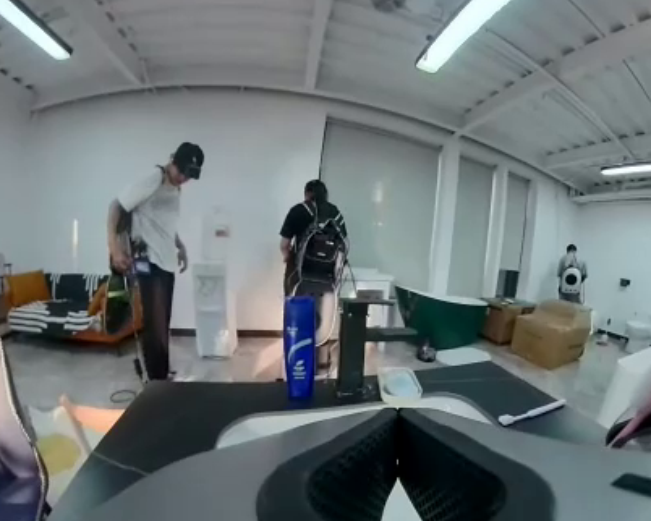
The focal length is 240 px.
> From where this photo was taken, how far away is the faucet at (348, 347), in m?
0.417 metres
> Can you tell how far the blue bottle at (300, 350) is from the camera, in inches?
16.2 inches
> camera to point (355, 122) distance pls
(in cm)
276.9 centimetres
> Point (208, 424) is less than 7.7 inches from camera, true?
no
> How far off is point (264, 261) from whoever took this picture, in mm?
2715 millimetres
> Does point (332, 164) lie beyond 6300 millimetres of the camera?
no
